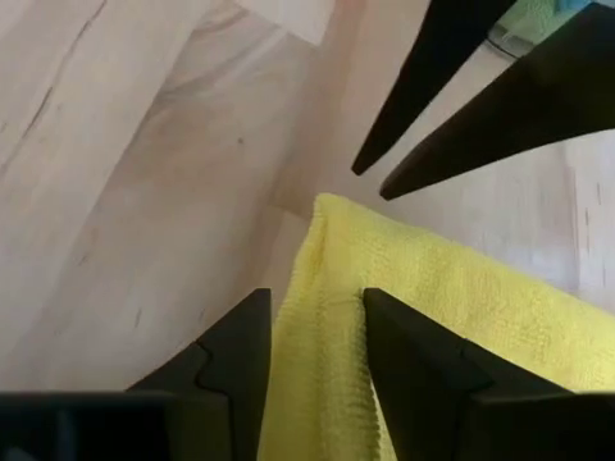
Which is closer: pixel (423, 51), pixel (187, 76)? Answer in a sentence.
Pixel (423, 51) is closest.
whether pixel (613, 251) is farther from the viewer than pixel (260, 322)
Reply YES or NO.
YES.
depth of pixel (381, 264)
[centimeters] Tell me briefly.
12.4 centimetres.
From the camera's viewpoint, is pixel (341, 155) closer in than pixel (400, 428)? Reply YES or NO.
NO.
dist pixel (260, 322) to pixel (187, 76) in centimeters? Answer in a sentence.
It comes to 9.6 centimetres.
